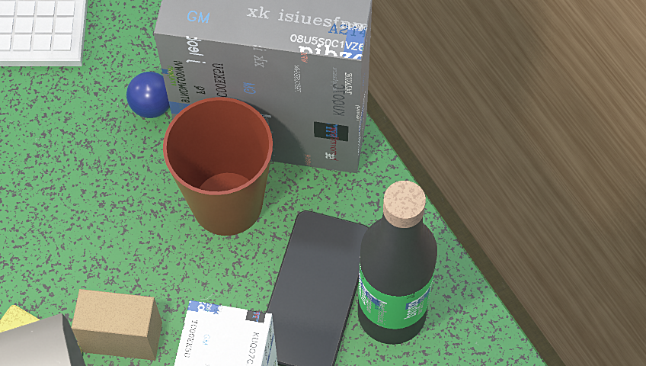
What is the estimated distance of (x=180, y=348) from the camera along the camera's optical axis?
100.4cm

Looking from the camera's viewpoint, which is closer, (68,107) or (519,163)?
(68,107)

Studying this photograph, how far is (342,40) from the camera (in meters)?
1.076

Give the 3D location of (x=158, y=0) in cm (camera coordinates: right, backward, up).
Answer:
(-16.0, -133.2, 17.7)

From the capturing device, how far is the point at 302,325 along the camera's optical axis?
117.8 cm

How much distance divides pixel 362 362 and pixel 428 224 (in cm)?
14.2

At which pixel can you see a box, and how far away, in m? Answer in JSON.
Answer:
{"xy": [117, 324], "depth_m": 1.122}

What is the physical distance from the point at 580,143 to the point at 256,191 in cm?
65.9

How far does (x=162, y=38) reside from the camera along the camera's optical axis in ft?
3.564

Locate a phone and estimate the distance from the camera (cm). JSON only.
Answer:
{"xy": [315, 289], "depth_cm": 119.2}

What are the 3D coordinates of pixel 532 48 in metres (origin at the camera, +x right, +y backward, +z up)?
(0.256, -1.674, 0.164)

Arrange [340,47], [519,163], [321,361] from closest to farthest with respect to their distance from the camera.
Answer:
1. [340,47]
2. [321,361]
3. [519,163]

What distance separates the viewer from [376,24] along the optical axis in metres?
2.156

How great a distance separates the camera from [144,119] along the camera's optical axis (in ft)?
4.183

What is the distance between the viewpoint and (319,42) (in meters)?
1.075

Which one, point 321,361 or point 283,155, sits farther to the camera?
point 283,155

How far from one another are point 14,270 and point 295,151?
27.0 centimetres

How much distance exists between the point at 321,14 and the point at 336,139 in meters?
0.146

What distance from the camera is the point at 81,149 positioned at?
126.2cm
